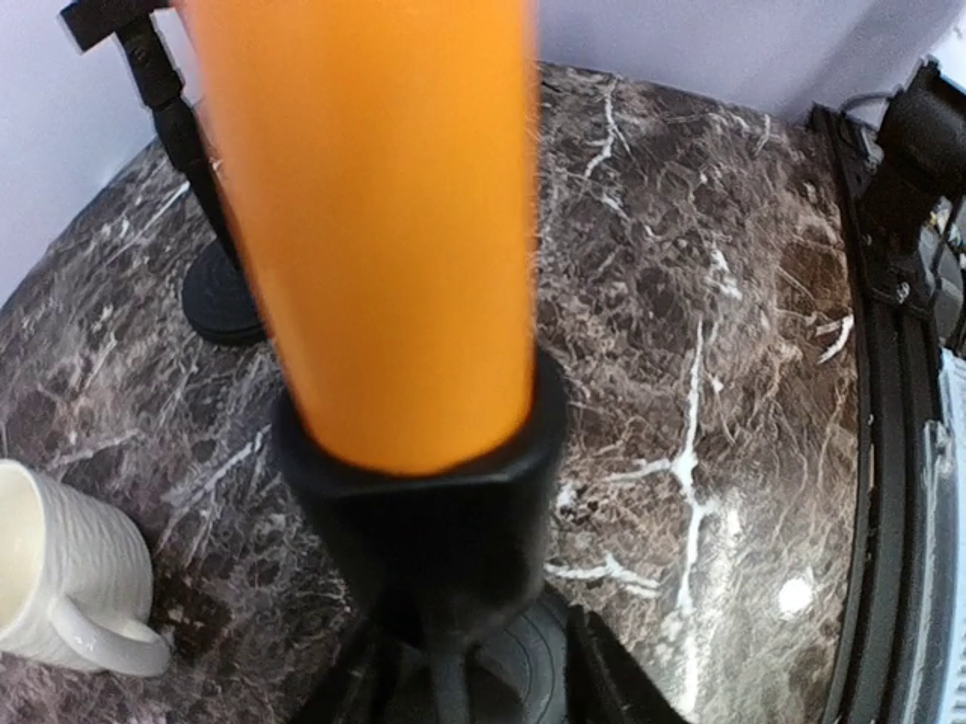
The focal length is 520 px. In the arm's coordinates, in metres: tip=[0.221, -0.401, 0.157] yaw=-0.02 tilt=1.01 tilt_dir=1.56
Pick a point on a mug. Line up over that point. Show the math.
Mug: at (76, 561)
Going straight down, the gripper lands at: (482, 638)
Gap right in the picture ≈ -0.182 m
Gap up in the picture ≈ 0.018 m
Picture right, in the arm's axes = (cos(yaw), sin(yaw)) = (cos(-0.02), sin(-0.02)) = (1.000, -0.020)
Picture up, in the arm's axes = (-sin(yaw), cos(yaw)) = (0.020, 1.000)
Move = gap right × picture right + gap up × picture up = -0.182 × (1.000, -0.020) + 0.018 × (0.020, 1.000) = (-0.182, 0.022) m
Goal = tip + move = (0.221, -0.401) + (-0.182, 0.022) = (0.039, -0.379) m
Length of the move = √((-0.182)² + 0.022²) = 0.183 m
Lined up before moving (within 0.02 m)? 0.183 ≥ 0.02, so no
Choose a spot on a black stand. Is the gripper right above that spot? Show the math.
Black stand: at (216, 297)
Going straight down, the gripper lands at: (482, 638)
Gap right in the picture ≈ -0.174 m
Gap up in the picture ≈ 0.206 m
Picture right, in the arm's axes = (cos(yaw), sin(yaw)) = (cos(-0.02), sin(-0.02)) = (1.000, -0.020)
Picture up, in the arm's axes = (-sin(yaw), cos(yaw)) = (0.020, 1.000)
Move = gap right × picture right + gap up × picture up = -0.174 × (1.000, -0.020) + 0.206 × (0.020, 1.000) = (-0.170, 0.209) m
Goal = tip + move = (0.221, -0.401) + (-0.170, 0.209) = (0.051, -0.192) m
Length of the move = √((-0.170)² + 0.209²) = 0.269 m
Lined up (within 0.02 m)? 0.269 ≥ 0.02, so no
